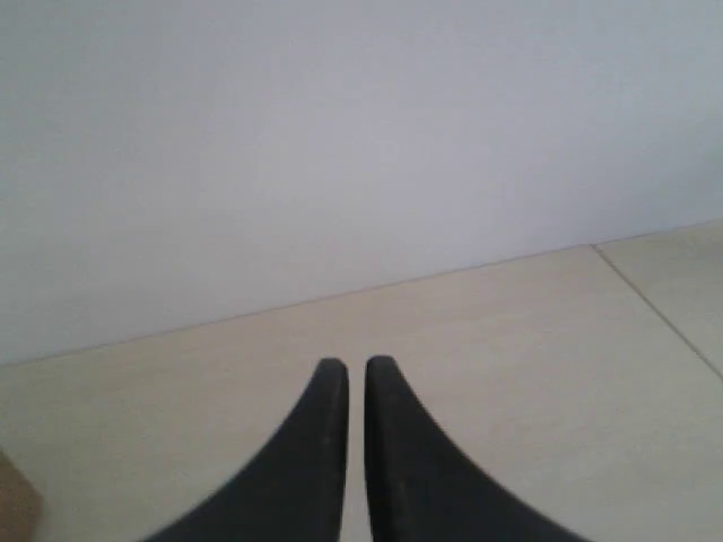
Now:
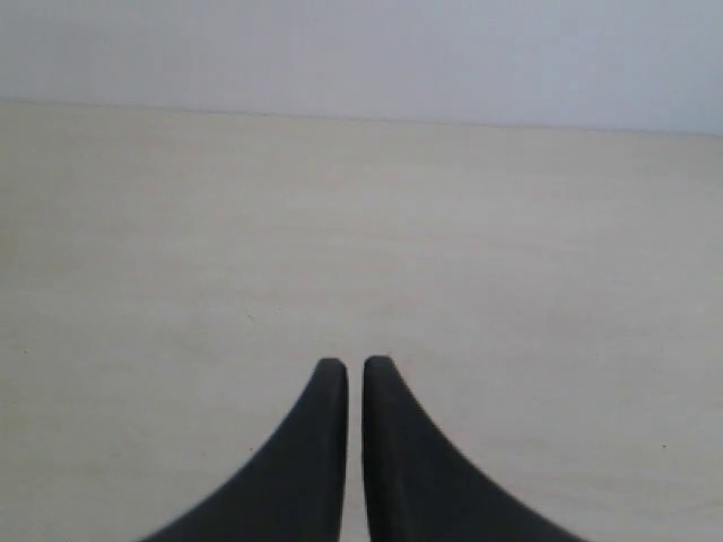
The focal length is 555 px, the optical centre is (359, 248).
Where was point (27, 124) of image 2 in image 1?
[48, 386]
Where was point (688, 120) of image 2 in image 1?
[550, 246]
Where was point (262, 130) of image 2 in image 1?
[237, 338]
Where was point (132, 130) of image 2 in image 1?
[134, 368]
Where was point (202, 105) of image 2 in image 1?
[183, 326]
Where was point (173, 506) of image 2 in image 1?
out of view
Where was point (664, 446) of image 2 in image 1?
out of view
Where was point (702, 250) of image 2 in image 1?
[572, 370]
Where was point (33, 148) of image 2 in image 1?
[62, 410]
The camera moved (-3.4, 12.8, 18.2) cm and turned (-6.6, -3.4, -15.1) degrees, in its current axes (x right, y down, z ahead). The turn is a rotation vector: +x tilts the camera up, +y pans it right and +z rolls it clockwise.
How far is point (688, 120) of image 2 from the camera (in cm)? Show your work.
In image 1: (550, 246)
Lens distortion: small
With the camera's turn undone = (550, 246) rotated by (6.6, 3.4, 15.1) degrees = (590, 237)
Parallax in y = 237 − 120 = 117 px
Pixels from centre = 237 − 248 = -11 px
Depth = (focal length × move down − pixels from centre × move ahead) ÷ parallax = (555 × 12.8 − (-11) × 18.2) ÷ 117 = (7104 − (-200.2)) ÷ 117 = 7304.2 ÷ 117 = 62.4 cm
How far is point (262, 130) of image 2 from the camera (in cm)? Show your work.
In image 1: (237, 338)
Lens distortion: small
With the camera's turn undone = (237, 338) rotated by (6.6, 3.4, 15.1) degrees = (261, 244)
Parallax in y = 244 − 130 = 114 px
Pixels from centre = 244 − 248 = -4 px
Depth = (focal length × move down − pixels from centre × move ahead) ÷ parallax = (555 × 12.8 − (-4) × 18.2) ÷ 114 = (7104 − (-72.8)) ÷ 114 = 7176.8 ÷ 114 = 63.0 cm
